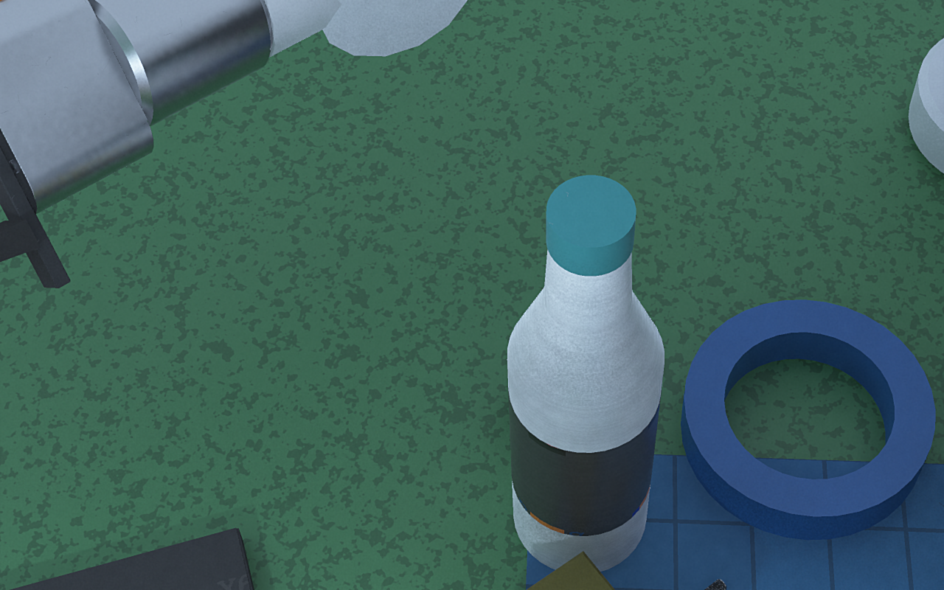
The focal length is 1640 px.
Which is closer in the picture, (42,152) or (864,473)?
(42,152)

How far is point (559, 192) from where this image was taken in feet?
1.817

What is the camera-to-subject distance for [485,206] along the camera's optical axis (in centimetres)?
83.9

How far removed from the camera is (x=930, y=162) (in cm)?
83.9

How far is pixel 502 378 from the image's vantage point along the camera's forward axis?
2.570 feet

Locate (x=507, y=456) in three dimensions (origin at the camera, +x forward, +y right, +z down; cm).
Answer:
(76.1, 1.6, 7.5)

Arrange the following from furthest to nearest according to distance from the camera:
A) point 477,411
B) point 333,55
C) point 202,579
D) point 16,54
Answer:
point 333,55, point 477,411, point 202,579, point 16,54

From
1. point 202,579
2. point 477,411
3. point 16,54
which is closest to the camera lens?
point 16,54

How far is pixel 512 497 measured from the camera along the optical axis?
72.4 cm

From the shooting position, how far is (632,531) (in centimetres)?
71.0

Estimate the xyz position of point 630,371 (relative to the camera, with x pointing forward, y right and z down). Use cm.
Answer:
(60.2, 5.8, 2.8)

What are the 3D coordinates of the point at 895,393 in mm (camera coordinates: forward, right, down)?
(742, 191, 44)

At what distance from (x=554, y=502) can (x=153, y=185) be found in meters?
0.306

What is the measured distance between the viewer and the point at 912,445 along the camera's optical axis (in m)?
0.728

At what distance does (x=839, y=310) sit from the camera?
76.8 cm

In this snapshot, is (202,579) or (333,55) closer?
(202,579)

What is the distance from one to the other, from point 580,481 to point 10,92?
0.262 m

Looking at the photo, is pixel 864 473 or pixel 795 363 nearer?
pixel 864 473

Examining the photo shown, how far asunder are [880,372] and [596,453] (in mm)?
184

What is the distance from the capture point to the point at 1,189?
0.603 m

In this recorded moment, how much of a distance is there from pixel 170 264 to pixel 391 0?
0.222 m

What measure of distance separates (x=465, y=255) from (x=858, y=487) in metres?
0.227

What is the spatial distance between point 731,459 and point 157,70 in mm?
303
